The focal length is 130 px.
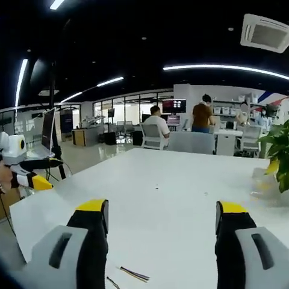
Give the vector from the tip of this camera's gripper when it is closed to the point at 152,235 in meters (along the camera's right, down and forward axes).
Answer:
(-0.011, 0.189, 0.158)

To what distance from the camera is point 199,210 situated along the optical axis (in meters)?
0.36

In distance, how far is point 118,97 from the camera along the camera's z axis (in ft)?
20.18

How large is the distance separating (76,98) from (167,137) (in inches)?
220.99

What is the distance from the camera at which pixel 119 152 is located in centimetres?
402.5

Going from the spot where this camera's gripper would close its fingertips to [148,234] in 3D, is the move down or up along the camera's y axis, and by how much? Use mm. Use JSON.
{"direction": "down", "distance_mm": 188}

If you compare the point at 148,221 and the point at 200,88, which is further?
the point at 200,88

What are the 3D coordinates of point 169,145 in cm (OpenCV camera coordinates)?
(25.3, 0.9, 127.4)

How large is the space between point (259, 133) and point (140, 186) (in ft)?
9.06

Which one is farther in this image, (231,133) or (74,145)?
(74,145)

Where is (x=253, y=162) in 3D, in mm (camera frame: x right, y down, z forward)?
(783, 133, 669)

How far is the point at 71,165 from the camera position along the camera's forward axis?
2.92 m

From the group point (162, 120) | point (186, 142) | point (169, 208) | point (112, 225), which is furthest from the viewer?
point (162, 120)

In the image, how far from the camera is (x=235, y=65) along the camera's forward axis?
2560mm

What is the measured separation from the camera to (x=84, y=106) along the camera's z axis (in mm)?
6048

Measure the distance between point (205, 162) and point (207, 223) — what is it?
1.803 ft

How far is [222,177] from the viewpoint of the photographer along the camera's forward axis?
0.56 metres

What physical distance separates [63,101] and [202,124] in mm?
6505

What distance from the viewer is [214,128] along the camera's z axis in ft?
8.12

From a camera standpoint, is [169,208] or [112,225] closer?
[112,225]

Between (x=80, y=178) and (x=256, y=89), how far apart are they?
643.7 centimetres

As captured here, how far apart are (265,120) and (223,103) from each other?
1974mm

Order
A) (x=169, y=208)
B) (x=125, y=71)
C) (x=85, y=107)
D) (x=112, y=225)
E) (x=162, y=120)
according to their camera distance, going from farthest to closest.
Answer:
(x=85, y=107) > (x=125, y=71) > (x=162, y=120) > (x=169, y=208) > (x=112, y=225)

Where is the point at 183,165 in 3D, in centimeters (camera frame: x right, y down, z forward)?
(24.9, 13.2, 77.4)

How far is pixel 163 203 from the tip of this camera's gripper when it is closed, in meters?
0.34

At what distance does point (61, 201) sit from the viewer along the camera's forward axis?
415mm

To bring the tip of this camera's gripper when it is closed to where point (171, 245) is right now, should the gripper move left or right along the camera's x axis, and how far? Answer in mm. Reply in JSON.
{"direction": "right", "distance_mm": 32}
